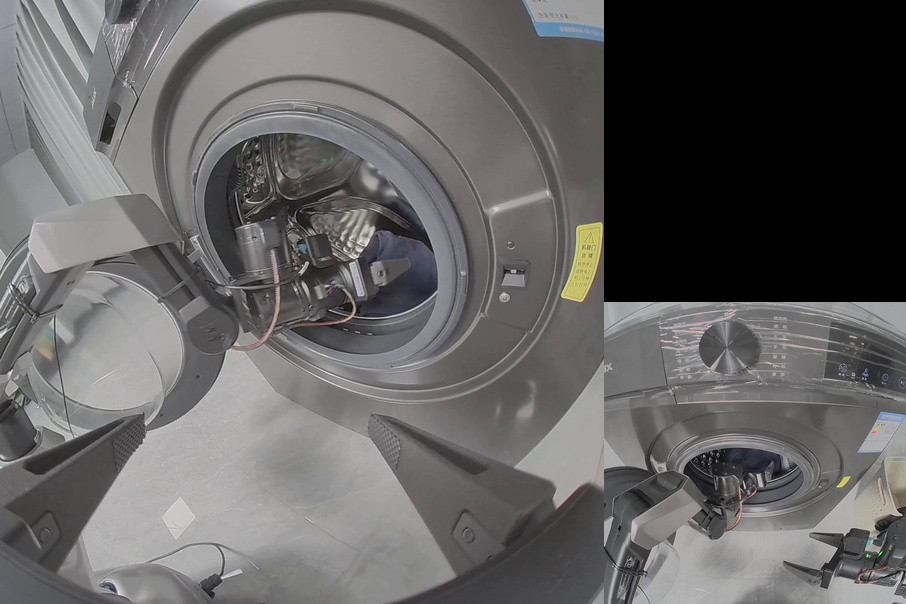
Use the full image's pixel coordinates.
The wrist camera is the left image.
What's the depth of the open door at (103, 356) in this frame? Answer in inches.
13.2

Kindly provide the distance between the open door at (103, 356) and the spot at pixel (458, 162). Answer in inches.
20.7

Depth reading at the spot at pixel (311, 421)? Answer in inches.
23.9

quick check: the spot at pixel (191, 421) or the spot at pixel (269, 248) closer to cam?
spot at pixel (269, 248)

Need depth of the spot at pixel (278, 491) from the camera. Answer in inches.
19.0

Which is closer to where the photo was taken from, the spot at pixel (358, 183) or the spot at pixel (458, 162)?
spot at pixel (458, 162)

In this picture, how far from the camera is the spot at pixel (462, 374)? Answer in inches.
9.2

